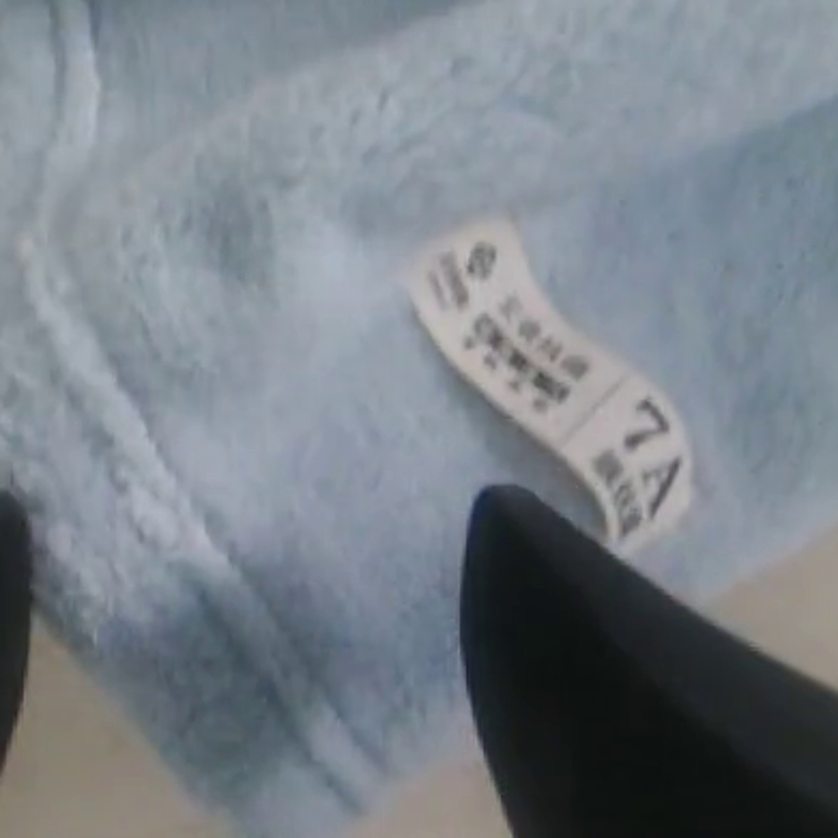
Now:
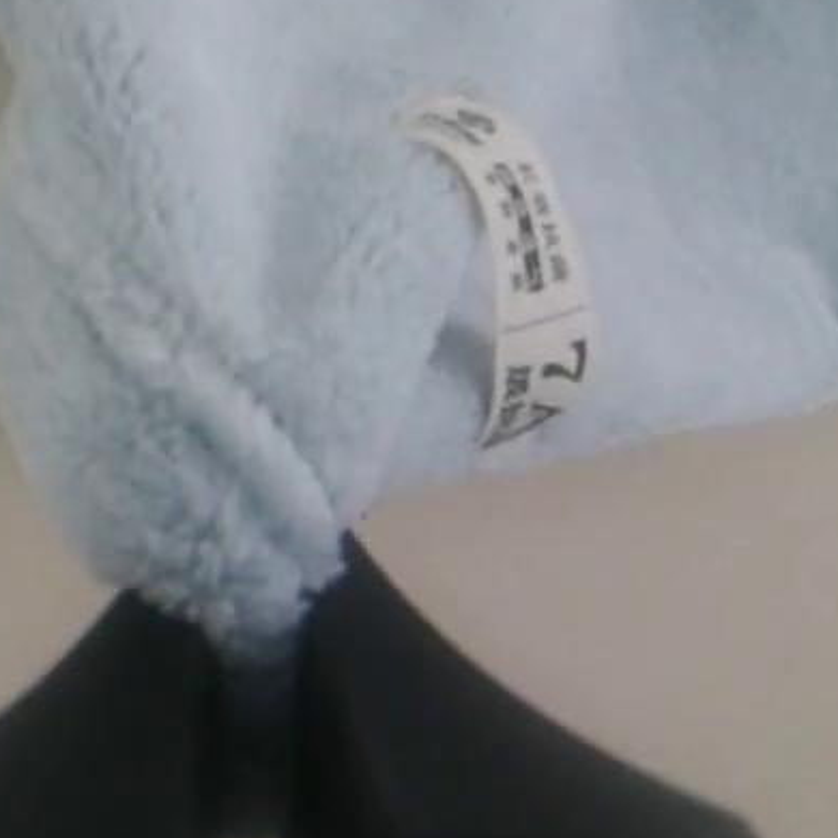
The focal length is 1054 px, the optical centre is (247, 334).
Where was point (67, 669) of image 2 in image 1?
on the gripper
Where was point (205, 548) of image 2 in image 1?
moved
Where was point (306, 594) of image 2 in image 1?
on the gripper
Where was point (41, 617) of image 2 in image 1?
out of view
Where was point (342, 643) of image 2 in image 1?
on the gripper
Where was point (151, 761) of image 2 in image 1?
on the gripper
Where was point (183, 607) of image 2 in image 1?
on the gripper
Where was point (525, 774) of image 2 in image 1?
on the gripper
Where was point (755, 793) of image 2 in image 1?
out of view
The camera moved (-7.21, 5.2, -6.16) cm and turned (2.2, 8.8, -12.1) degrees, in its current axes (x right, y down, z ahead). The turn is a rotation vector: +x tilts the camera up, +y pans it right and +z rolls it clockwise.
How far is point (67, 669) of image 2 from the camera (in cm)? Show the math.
In image 1: it moves with the camera, so can't triangulate
Estimated depth ≈ 7.8 cm
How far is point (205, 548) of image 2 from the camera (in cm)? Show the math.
In image 1: it moved, so can't triangulate
Estimated depth ≈ 9.8 cm
